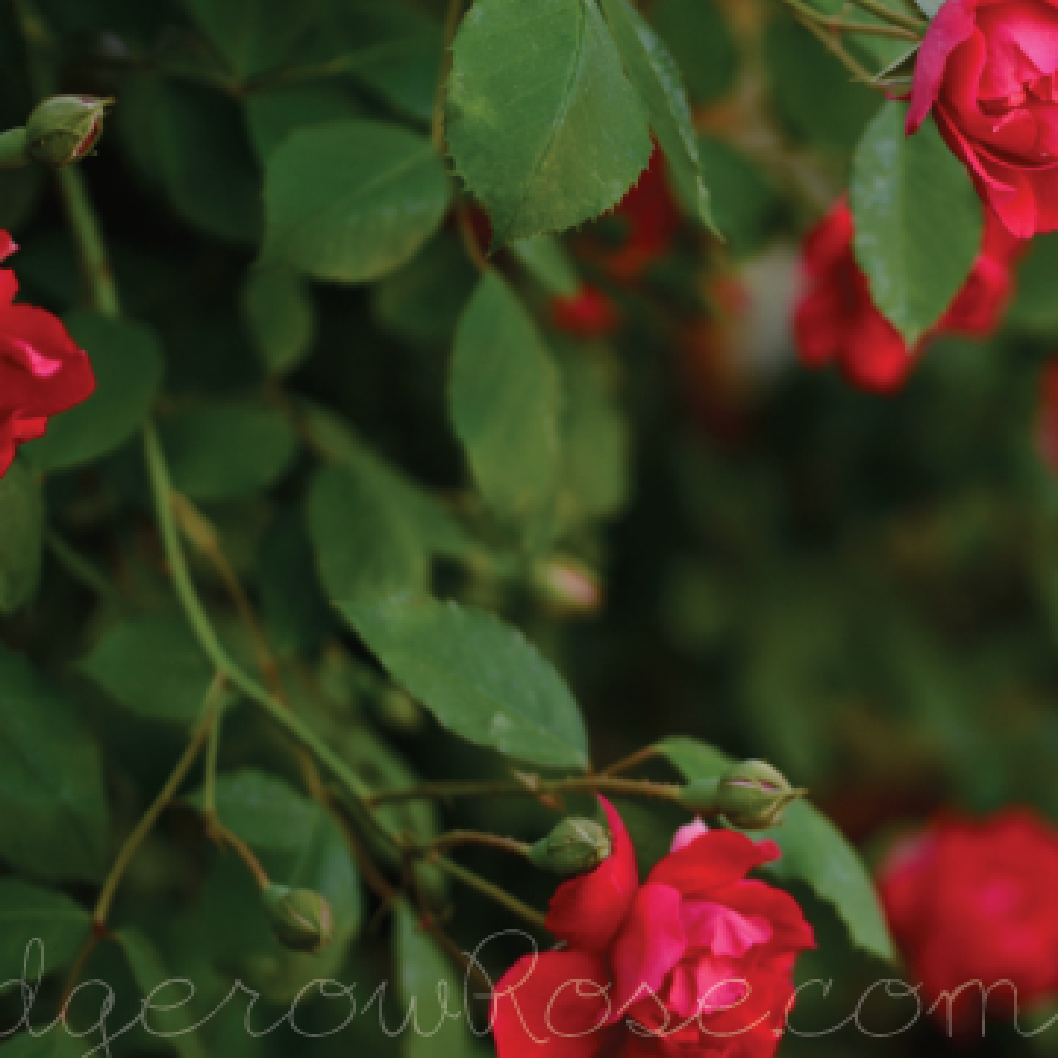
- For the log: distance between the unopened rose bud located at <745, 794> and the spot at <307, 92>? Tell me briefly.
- Somewhere around 21.8 centimetres.
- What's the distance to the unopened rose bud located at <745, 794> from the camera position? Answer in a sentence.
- The depth is 33.6 centimetres.
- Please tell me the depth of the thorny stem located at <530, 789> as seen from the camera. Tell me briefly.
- Looks like 35.2 centimetres.
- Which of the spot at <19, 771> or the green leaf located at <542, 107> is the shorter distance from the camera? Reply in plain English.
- The green leaf located at <542, 107>, by the look of it.
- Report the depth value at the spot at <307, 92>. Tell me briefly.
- 43.9 centimetres.
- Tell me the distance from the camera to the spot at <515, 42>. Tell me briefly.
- Roughly 32.1 centimetres from the viewpoint.
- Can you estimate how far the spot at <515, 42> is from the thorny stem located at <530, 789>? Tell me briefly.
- Straight line: 14.6 centimetres.
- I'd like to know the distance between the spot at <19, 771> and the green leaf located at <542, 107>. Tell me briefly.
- approx 18.7 centimetres
